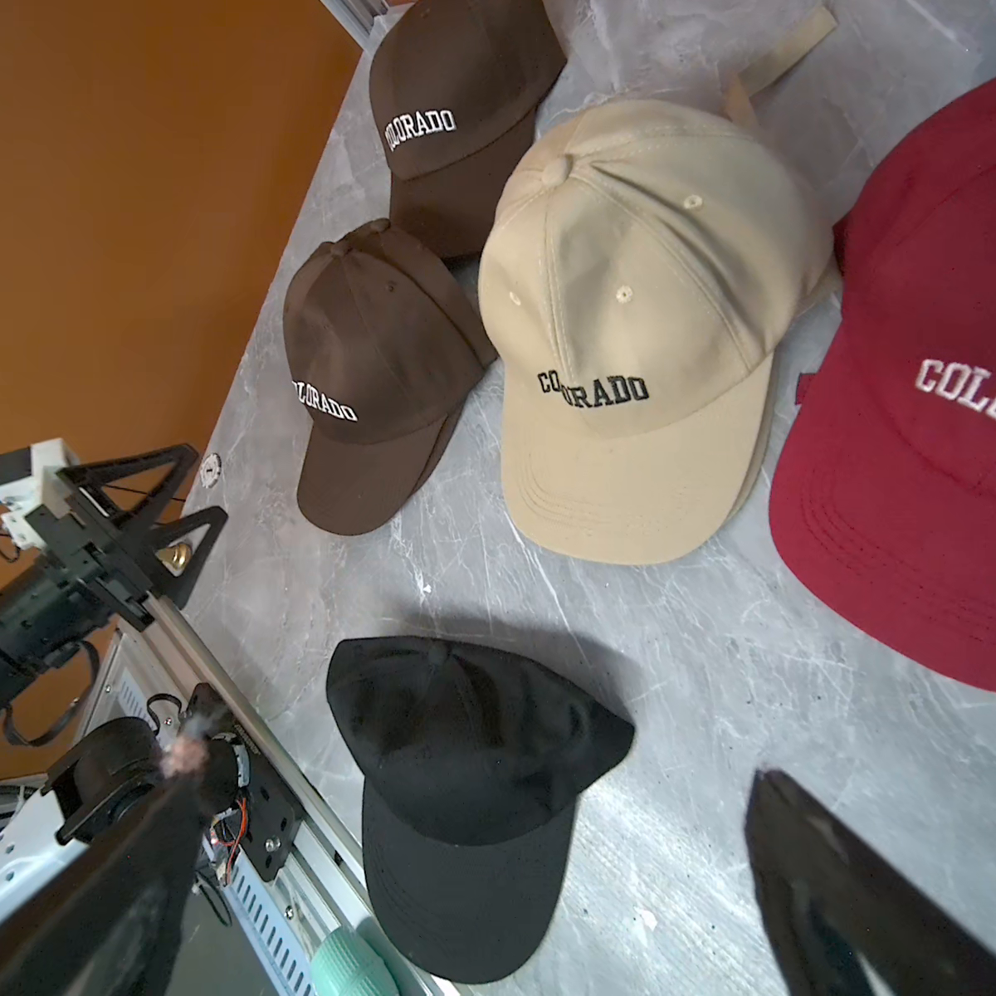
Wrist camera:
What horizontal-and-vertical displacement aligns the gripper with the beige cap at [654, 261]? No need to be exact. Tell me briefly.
4 in right and 2 in up, then it's aligned.

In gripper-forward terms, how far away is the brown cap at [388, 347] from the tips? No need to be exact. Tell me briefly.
About 14 in along the axis.

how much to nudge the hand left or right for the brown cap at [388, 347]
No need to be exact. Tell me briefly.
3 in left.

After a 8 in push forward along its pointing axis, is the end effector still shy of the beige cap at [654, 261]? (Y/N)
Y

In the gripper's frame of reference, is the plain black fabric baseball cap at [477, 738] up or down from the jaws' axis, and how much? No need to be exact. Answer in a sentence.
In the tool frame, the vertical correction needed to align with the plain black fabric baseball cap at [477, 738] is 7 in down.

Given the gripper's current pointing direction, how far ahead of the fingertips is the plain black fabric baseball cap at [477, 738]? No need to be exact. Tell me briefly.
About 7 in along the axis.

